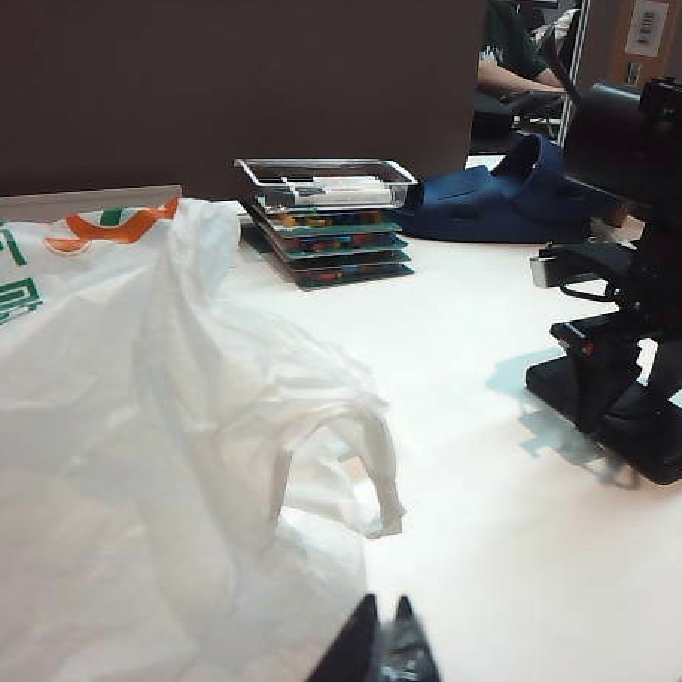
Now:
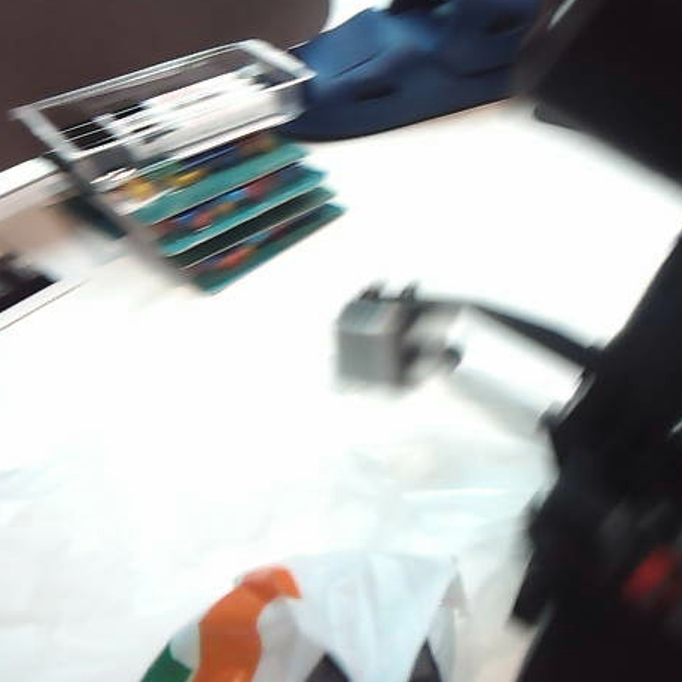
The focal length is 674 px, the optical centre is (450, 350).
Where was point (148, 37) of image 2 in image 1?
[330, 149]
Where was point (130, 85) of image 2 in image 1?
[306, 166]
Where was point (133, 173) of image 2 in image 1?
[289, 210]
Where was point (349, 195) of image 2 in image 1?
[419, 266]
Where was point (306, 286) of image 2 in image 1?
[367, 301]
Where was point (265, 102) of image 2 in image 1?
[386, 193]
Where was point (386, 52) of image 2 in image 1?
[481, 191]
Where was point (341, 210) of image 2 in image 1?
[410, 271]
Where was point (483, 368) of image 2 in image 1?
[458, 364]
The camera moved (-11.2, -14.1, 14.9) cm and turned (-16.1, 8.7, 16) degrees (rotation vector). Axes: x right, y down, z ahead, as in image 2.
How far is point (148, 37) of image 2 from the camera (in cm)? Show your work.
In image 1: (330, 149)
Lens distortion: small
Without the rotation = (330, 149) rotated by (16.1, -8.7, -16) degrees = (106, -30)
Disparity in y = -30 - 37 = -67 px
Pixels from centre = -30 - 350 = -380 px
Depth = (focal length × move down - pixels from centre × move ahead) / disparity = (674 × (-14.1) - (-380) × 14.9) / (-67) = (-9503.4 - (-5662)) / (-67) = -3841.4 / (-67) = 57.3 cm
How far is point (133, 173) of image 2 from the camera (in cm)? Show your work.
In image 1: (289, 210)
Lens distortion: small
Without the rotation = (289, 210) rotated by (16.1, -8.7, -16) degrees = (87, 58)
Disparity in y = 58 - 173 = -115 px
Pixels from centre = 58 - 350 = -292 px
Depth = (focal length × move down - pixels from centre × move ahead) / disparity = (674 × (-14.1) - (-292) × 14.9) / (-115) = (-9503.4 - (-4350.8)) / (-115) = -5152.6 / (-115) = 44.8 cm
